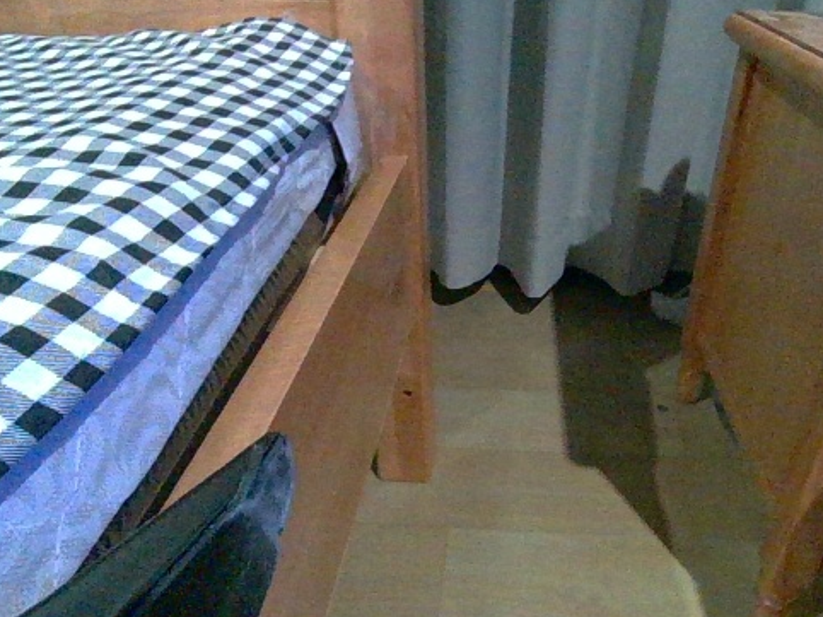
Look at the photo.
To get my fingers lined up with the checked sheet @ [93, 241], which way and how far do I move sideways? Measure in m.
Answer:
left 0.150 m
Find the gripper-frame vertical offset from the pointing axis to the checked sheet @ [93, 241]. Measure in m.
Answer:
down 0.025 m
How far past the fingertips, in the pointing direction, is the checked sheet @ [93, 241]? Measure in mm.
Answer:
140 mm
